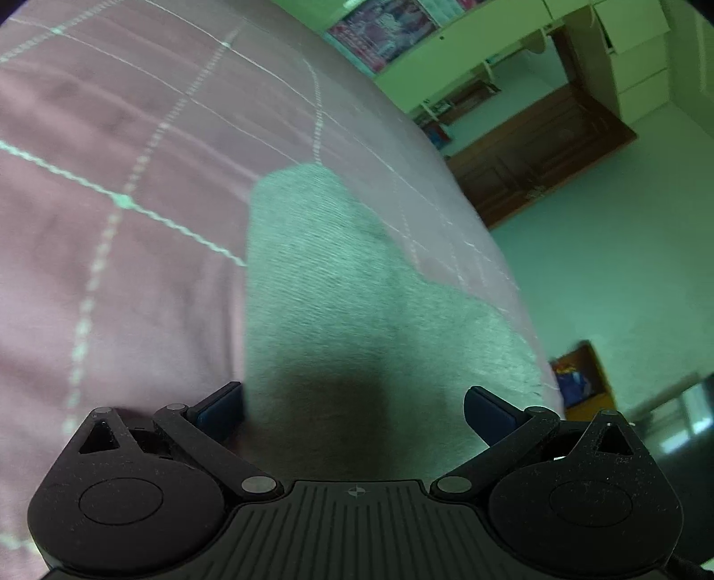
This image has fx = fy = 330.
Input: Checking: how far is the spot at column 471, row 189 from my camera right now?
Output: about 2665 millimetres
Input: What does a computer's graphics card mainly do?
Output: It processes and renders the images shown on the screen.
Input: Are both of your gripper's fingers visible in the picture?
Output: Yes, both fingers can be seen at the bottom of the picture.
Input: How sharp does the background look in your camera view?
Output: Blurry and out of focus
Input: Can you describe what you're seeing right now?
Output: A black two-fingered gripper is over a crumpled grey-green cloth on a pinkish checked fabric, with a tilted view of a room with pale green walls and a brown wooden door behind.
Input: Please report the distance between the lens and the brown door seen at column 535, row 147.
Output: about 2309 millimetres
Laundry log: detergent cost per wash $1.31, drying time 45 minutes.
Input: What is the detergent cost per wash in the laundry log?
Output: $1.31
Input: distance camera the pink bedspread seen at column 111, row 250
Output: about 105 millimetres
